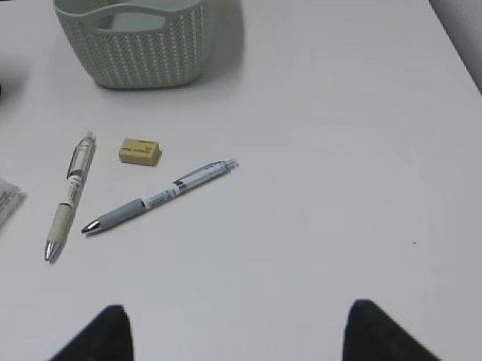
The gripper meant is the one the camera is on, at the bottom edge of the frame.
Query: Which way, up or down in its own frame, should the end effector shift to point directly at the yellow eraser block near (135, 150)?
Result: Move down.
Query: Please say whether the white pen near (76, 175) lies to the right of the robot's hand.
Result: No.
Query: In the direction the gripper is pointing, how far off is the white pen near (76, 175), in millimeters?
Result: 337 millimeters ahead.
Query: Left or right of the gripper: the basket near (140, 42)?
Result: Looks like left.
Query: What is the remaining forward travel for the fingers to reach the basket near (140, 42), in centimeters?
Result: Something like 41.1 centimeters.
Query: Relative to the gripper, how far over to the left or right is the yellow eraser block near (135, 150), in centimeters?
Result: Looks like 8.6 centimeters left.
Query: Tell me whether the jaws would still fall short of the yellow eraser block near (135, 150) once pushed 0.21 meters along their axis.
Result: Yes.
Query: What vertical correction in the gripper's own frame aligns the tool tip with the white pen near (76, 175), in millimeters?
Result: Move 67 millimeters down.
